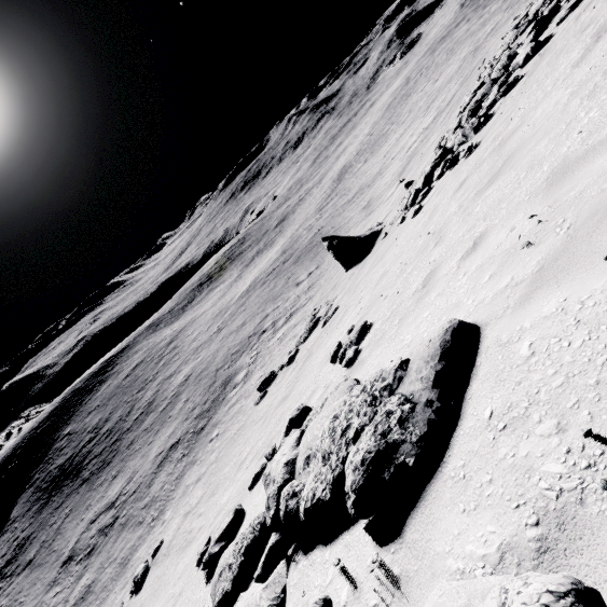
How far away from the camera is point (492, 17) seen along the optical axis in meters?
36.8

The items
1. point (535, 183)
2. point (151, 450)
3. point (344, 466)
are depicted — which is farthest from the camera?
point (151, 450)

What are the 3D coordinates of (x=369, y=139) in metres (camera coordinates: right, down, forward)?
(8.92, -22.53, 48.32)

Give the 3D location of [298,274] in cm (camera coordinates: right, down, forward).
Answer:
(-51, -231, 2768)

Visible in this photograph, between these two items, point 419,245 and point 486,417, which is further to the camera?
point 419,245

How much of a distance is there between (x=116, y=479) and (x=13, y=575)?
13153mm

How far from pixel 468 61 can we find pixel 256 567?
128ft

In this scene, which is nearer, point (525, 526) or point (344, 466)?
point (525, 526)

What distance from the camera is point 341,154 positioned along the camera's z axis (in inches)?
2615

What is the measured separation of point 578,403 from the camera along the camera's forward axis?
197cm

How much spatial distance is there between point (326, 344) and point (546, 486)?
9995 millimetres

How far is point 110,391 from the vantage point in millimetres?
44808

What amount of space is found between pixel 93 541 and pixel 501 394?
29086mm

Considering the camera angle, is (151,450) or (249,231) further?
(249,231)

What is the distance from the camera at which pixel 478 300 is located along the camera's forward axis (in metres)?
3.84

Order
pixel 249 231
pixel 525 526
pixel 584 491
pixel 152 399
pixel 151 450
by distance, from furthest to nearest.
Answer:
pixel 249 231 > pixel 152 399 > pixel 151 450 > pixel 525 526 > pixel 584 491

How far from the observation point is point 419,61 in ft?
219

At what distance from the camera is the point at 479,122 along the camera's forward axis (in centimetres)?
1116

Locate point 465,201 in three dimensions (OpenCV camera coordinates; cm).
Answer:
(329, -209, 726)

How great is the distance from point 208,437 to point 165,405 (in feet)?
40.0

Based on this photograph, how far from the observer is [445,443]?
2.76 meters

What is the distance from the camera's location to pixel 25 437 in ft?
169

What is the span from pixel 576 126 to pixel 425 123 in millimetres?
29821
